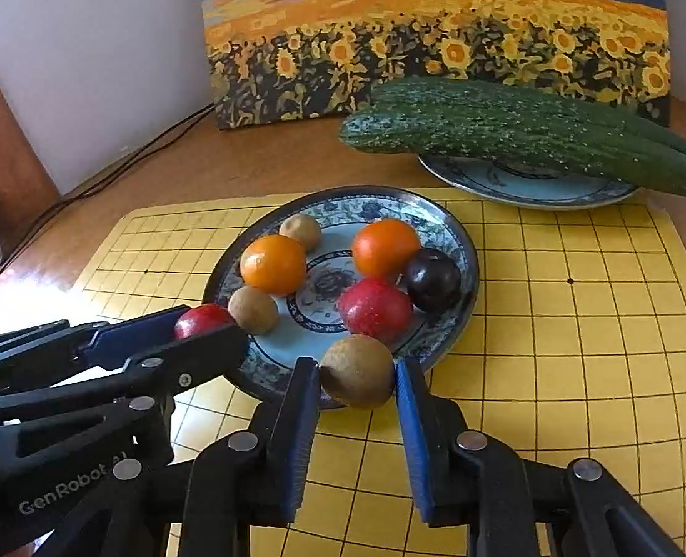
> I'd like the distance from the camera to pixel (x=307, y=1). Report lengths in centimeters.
About 31.6 cm.
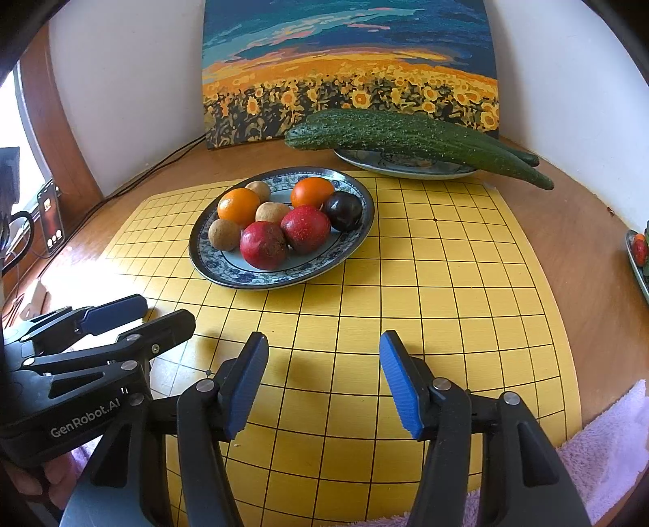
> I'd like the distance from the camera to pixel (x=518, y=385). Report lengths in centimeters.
About 9.9 cm.
